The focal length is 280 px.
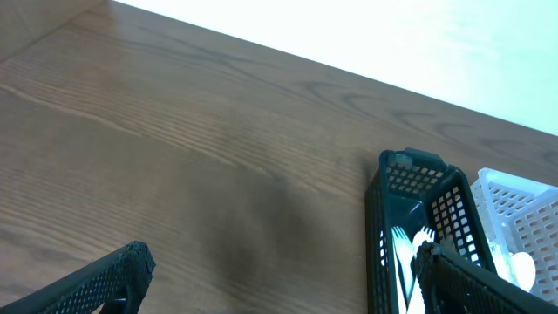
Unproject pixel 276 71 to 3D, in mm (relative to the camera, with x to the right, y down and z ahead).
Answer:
(-9, -186, 607)

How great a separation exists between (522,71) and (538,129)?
0.178 m

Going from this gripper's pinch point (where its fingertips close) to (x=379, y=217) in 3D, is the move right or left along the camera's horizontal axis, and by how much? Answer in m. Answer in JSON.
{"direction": "right", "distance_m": 0.130}

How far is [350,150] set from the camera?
505 millimetres

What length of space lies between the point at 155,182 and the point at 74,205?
0.327ft

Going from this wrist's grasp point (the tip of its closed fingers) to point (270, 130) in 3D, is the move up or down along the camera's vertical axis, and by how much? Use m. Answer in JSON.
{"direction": "up", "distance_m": 0.082}

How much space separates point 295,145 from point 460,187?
254mm

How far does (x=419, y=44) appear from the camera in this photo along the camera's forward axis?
0.568 meters

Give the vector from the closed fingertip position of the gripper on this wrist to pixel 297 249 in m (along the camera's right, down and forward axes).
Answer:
(0.023, 0.088, 0.283)

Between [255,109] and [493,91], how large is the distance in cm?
51.6

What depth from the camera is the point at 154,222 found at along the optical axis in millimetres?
365

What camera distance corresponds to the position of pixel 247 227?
38.4 cm

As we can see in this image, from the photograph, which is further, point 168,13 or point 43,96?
point 168,13

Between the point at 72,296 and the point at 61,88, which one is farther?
the point at 61,88

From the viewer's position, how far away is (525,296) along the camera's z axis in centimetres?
5.8

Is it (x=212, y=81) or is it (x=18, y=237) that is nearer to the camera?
(x=18, y=237)

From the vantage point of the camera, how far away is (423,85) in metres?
0.634

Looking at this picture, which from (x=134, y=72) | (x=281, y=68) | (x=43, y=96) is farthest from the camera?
(x=281, y=68)

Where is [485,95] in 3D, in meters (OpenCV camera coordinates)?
(0.448, -0.136, 0.615)

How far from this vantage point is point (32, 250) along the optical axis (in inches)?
12.61

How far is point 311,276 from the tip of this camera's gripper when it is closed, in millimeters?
292

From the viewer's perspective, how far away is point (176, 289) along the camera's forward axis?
32.4cm

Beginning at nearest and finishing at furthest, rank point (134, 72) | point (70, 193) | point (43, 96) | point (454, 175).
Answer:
1. point (70, 193)
2. point (454, 175)
3. point (43, 96)
4. point (134, 72)

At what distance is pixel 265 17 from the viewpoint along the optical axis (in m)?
0.604

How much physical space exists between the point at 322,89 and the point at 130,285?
559 millimetres

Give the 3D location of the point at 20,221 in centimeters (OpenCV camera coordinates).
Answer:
(-31.3, 7.7, 33.6)

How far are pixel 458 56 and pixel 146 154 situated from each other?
612 millimetres
